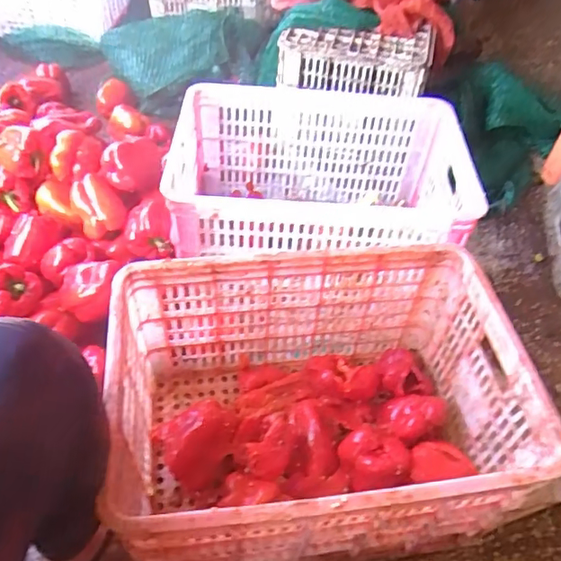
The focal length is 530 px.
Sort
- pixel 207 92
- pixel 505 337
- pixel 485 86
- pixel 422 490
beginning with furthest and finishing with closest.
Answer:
pixel 485 86, pixel 207 92, pixel 505 337, pixel 422 490

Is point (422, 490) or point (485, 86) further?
point (485, 86)

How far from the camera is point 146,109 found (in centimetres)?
145.1

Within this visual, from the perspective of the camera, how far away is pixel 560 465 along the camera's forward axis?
579 millimetres

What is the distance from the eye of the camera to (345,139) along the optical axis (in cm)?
112.3

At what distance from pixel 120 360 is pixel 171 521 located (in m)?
0.206

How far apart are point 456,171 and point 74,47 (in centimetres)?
119.5

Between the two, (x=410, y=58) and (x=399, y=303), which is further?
(x=410, y=58)

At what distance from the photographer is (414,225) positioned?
2.789 ft

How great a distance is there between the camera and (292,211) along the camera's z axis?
0.830m

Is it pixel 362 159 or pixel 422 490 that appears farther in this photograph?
pixel 362 159

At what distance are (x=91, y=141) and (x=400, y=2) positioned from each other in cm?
81.8

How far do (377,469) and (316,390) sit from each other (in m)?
0.182

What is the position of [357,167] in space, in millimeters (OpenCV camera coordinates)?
(169, -248, 1171)

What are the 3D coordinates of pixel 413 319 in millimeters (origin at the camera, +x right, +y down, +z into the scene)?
(227, 67, 911)

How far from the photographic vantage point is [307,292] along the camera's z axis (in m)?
0.816

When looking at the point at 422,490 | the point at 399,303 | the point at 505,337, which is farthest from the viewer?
the point at 399,303

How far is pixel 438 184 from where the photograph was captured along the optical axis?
1176 mm

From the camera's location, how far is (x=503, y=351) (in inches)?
27.74

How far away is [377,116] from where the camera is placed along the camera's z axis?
1.097 meters

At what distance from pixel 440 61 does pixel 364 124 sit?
0.397 m

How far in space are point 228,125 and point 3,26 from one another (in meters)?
0.971

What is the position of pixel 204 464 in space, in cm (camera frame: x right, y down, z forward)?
(-11.3, 27.4, 79.4)
